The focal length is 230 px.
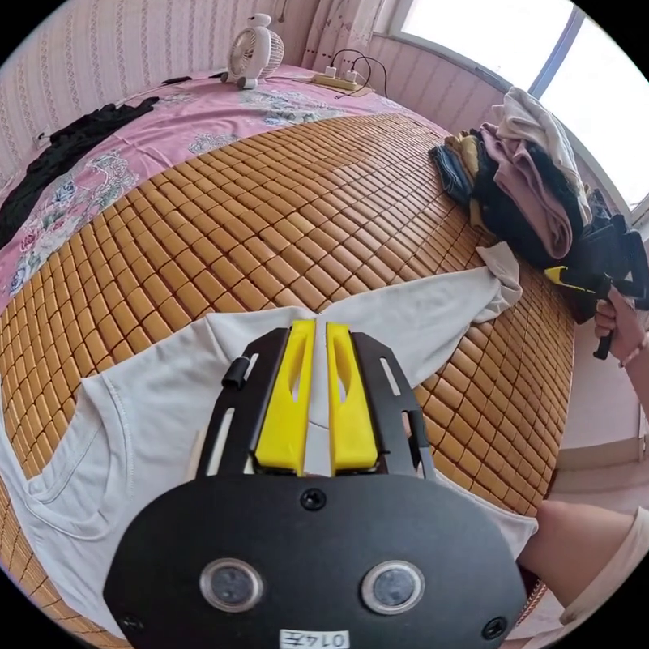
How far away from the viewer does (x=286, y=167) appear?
16.39 inches

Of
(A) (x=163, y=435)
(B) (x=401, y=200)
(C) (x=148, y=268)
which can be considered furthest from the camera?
(B) (x=401, y=200)

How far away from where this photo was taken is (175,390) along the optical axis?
8.92 inches

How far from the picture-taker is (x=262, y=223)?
13.46 inches

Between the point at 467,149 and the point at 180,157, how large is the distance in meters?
0.784

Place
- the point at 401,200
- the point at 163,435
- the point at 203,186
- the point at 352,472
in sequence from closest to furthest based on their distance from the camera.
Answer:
the point at 352,472, the point at 163,435, the point at 203,186, the point at 401,200

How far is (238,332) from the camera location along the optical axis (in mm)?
256

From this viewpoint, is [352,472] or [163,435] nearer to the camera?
[352,472]

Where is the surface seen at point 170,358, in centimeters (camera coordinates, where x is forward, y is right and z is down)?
(23.4, -18.3, 4.1)

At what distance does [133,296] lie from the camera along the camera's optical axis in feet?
0.839

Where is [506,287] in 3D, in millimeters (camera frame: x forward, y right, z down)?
(384, 382, -76)

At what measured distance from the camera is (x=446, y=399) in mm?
296

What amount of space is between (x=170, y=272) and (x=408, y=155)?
2.350 ft

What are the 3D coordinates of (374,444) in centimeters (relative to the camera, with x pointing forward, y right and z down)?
(6.5, 1.6, 3.8)

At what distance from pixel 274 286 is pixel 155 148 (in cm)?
56.2

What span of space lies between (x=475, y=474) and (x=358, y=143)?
810mm

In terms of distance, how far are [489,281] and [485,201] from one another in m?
0.234

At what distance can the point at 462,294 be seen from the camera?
36.0 cm

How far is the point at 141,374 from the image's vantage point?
0.217 meters

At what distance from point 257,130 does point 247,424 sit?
2.330 feet

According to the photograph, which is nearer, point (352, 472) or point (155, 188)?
point (352, 472)

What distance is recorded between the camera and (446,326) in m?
0.331

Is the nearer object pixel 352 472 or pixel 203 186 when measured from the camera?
pixel 352 472
